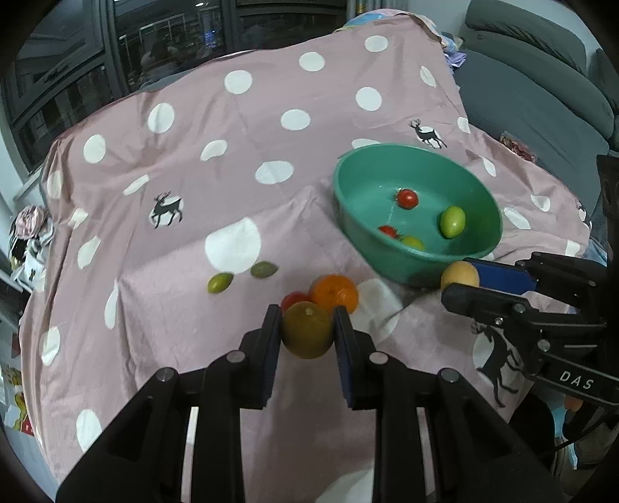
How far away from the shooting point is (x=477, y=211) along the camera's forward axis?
26.0 centimetres

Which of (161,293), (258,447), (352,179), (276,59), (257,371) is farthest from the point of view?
(276,59)

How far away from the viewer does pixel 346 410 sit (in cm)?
17.2

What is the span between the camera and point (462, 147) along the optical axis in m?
0.489

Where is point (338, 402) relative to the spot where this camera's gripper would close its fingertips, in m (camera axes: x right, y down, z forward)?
(0.025, 0.096, 0.048)

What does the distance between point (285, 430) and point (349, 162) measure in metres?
0.301

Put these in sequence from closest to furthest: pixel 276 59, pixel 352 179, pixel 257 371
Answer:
pixel 257 371 < pixel 352 179 < pixel 276 59

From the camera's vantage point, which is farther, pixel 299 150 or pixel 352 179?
pixel 299 150

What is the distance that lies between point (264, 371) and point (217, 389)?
0.062 ft

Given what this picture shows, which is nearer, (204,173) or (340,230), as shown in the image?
(340,230)

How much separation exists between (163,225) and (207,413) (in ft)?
1.166

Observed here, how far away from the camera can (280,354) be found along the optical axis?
211 millimetres

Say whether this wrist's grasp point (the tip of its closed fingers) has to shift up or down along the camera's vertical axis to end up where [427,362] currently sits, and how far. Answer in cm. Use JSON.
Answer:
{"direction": "down", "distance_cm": 5.7}

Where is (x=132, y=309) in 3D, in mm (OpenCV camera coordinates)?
(-212, 67, 220)

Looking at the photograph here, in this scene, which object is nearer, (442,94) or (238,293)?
(238,293)

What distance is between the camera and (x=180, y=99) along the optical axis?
404mm

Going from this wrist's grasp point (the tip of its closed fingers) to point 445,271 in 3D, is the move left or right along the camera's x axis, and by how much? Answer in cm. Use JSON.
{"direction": "right", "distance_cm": 8.6}

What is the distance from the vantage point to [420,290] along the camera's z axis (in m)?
0.236

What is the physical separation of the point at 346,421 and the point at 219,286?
0.190 metres

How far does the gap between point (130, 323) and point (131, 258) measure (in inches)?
4.28

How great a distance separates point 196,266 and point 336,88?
0.535 metres

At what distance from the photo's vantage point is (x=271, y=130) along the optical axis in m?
0.478

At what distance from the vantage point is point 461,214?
27.3 cm

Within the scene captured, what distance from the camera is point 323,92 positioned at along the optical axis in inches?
19.61

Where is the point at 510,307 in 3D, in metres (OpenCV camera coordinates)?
(0.104, 0.028, 0.088)

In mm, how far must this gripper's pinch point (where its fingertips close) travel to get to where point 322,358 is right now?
100

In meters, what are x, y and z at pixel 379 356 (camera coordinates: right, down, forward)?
(0.025, 0.038, 0.079)
